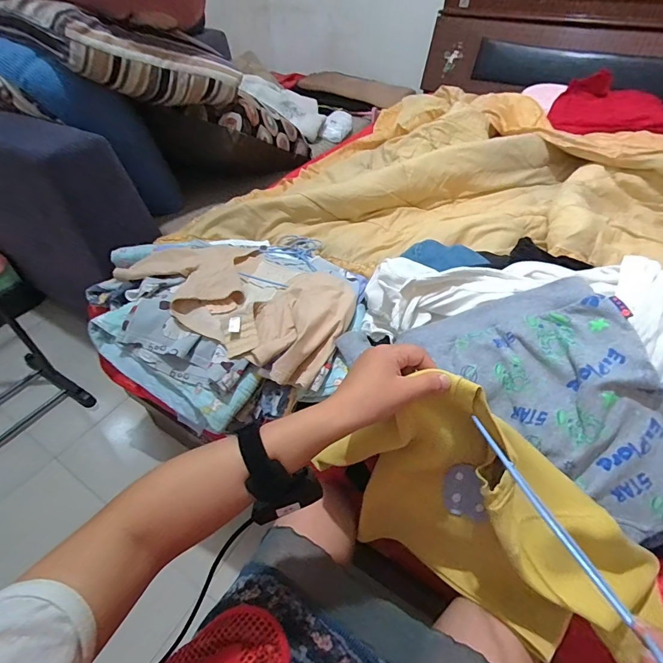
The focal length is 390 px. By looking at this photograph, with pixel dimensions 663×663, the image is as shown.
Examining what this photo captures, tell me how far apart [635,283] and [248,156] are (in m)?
1.17

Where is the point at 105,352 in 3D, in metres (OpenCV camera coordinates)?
(-0.407, 0.038, 0.697)

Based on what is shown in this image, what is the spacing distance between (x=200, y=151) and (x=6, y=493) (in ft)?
3.78

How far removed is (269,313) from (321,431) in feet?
1.12

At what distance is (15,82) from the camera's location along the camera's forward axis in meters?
1.04

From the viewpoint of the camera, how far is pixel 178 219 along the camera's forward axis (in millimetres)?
1303

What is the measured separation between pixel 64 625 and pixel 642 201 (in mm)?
1486

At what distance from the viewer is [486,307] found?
54.0 centimetres

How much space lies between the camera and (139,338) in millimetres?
664

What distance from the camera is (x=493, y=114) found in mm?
1452

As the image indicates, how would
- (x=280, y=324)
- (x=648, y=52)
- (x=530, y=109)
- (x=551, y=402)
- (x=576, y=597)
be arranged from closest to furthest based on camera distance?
(x=576, y=597), (x=551, y=402), (x=280, y=324), (x=530, y=109), (x=648, y=52)

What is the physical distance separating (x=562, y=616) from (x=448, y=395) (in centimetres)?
32.3

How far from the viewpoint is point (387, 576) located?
3.015 feet

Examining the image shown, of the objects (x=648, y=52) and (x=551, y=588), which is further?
(x=648, y=52)

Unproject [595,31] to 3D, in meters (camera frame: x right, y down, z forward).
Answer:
(1.235, -1.401, 1.810)

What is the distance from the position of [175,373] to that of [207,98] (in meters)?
0.92

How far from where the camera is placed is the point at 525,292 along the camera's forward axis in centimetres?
53.1

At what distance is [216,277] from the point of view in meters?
0.73

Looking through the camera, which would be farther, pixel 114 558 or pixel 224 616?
pixel 224 616

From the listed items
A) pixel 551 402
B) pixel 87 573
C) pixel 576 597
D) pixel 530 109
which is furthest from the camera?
pixel 530 109

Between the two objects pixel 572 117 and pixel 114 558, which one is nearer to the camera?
pixel 114 558

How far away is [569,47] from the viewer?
1.90 m

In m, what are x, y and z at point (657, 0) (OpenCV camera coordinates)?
(1.380, -1.403, 1.640)
